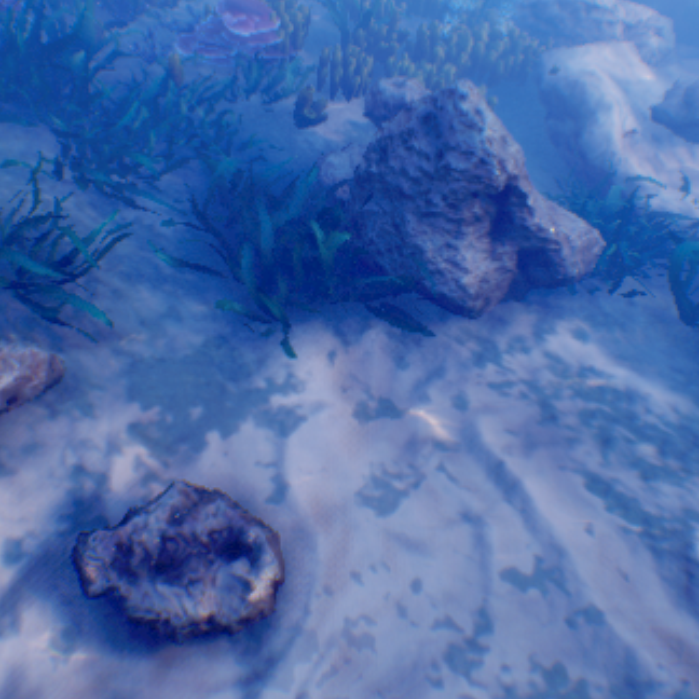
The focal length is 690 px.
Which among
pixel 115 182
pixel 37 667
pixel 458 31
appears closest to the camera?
pixel 37 667

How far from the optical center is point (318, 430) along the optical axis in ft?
19.7

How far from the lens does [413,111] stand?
257 inches

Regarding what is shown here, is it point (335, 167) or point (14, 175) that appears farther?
point (335, 167)

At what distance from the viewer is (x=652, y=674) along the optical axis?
4.35 meters

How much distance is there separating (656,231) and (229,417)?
6094 millimetres

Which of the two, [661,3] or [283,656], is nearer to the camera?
[283,656]

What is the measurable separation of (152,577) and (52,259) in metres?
3.00

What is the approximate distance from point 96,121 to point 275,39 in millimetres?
3033

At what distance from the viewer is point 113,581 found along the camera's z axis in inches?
182

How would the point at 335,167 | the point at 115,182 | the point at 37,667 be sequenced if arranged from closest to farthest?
the point at 37,667 → the point at 115,182 → the point at 335,167

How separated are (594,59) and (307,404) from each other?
8.65 m

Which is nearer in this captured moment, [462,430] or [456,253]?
[462,430]

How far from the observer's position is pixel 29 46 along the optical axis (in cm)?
771

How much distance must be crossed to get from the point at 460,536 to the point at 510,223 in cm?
321

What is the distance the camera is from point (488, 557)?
16.6ft

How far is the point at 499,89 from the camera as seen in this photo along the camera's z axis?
1107cm

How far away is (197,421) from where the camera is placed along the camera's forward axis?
5920 mm

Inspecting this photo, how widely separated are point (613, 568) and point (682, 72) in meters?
10.9

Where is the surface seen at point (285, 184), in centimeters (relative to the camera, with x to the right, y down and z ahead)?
(-71, -189, 755)

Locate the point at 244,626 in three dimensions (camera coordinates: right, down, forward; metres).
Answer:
(-0.67, 1.73, 4.77)

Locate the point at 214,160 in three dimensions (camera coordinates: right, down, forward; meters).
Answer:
(-1.50, -2.13, 7.46)

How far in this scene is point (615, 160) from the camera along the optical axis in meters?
9.31
